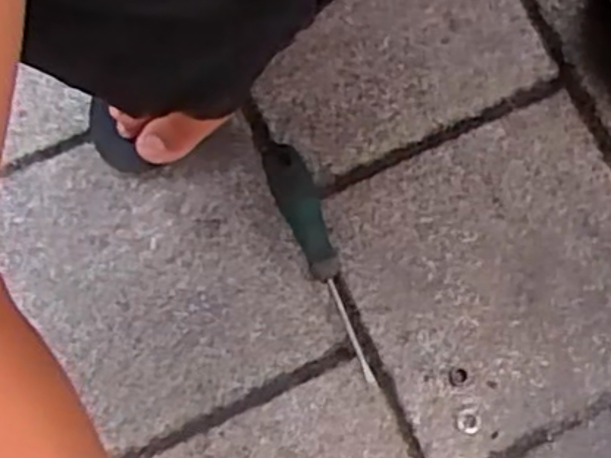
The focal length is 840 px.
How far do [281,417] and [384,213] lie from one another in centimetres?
18.2

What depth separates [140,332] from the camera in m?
0.675

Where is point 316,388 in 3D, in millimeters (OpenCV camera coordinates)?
(10, 125, 652)

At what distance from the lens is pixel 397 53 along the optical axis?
715mm

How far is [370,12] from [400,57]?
1.90 inches

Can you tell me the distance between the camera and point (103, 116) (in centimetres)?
69.0

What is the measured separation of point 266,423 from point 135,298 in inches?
5.66

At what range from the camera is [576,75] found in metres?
0.704

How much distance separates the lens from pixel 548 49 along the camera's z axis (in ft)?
2.328

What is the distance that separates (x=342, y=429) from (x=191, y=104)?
268mm

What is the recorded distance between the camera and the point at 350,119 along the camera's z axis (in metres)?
0.703

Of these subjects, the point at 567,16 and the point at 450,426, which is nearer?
the point at 450,426

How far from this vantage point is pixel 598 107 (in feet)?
2.277

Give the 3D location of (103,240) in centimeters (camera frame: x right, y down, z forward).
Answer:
(-16.0, 1.0, 69.8)

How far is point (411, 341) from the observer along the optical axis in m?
0.655

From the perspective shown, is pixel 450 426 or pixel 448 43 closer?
pixel 450 426

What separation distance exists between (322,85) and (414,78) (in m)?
0.078

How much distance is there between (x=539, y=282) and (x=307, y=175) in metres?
0.204

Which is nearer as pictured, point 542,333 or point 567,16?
point 542,333

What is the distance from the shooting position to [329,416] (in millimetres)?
646

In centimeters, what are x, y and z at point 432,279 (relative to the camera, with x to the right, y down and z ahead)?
(10.3, 4.1, 66.5)
